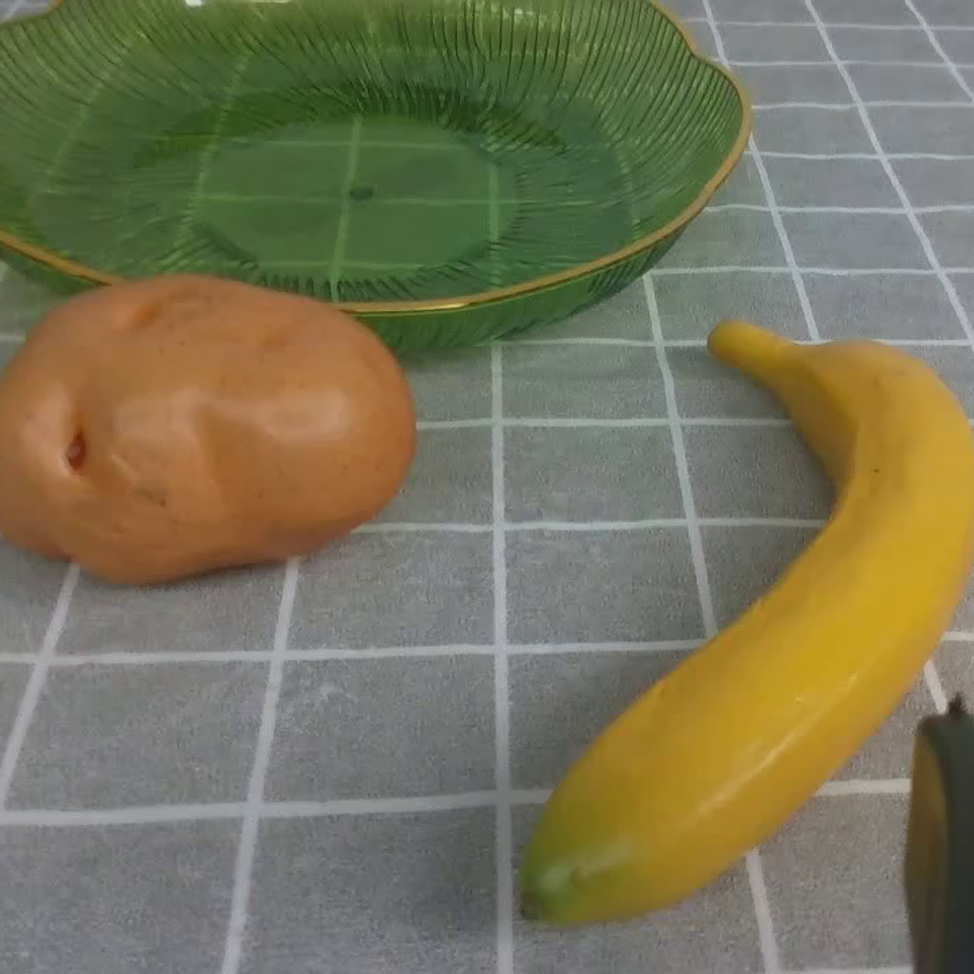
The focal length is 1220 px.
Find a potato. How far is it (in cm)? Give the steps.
Location: (190, 426)
Edges: (159, 278), (214, 570)
Apparent size = √((214 − 159)² + (570 − 278)²) = 297 px
Real size ≈ 6.4 cm
Depth = focal length × real size / apparent size = 1220 × 6.4 / 297 = 26.3 cm
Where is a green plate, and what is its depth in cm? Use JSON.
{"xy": [332, 150], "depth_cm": 43.8}
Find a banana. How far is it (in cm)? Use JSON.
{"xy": [805, 636], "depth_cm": 22.8}
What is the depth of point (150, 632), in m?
0.274
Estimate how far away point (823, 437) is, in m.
0.310
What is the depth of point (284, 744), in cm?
25.4
